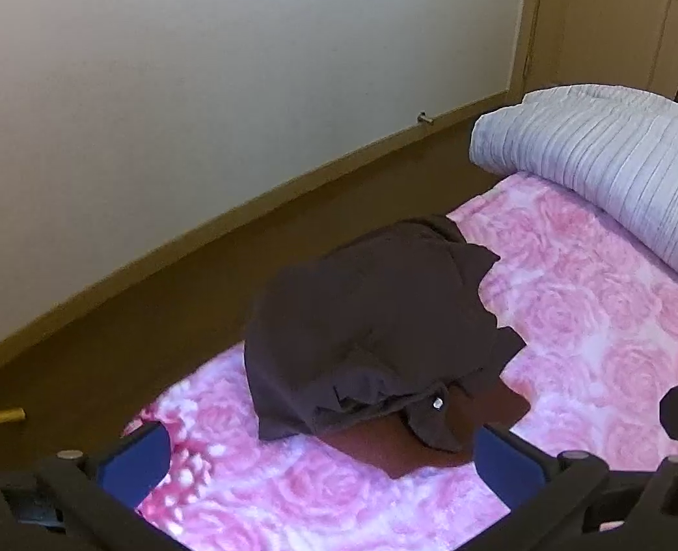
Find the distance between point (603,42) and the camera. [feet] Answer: around 5.0 feet
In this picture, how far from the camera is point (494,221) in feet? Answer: around 2.1 feet
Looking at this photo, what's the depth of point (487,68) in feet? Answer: around 5.9 feet
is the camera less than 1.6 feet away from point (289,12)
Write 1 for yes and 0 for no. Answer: 0
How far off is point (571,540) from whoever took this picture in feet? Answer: around 0.2 feet
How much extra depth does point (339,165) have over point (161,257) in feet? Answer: around 0.9 feet
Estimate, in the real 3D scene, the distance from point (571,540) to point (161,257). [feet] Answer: around 4.5 feet
